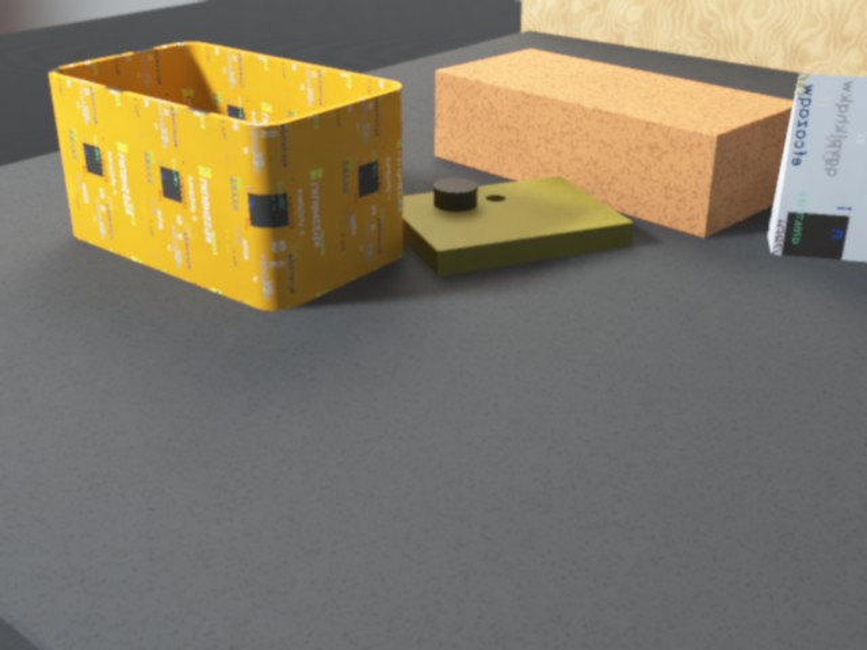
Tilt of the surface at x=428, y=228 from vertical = 90 degrees
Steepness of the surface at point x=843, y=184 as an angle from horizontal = 90 degrees
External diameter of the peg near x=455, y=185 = 29 millimeters
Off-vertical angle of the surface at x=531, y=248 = 0 degrees
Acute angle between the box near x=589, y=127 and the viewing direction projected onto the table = 45 degrees
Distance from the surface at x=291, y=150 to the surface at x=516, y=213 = 182 millimeters
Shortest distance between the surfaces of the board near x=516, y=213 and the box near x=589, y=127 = 4 millimeters
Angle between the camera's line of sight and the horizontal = 26 degrees
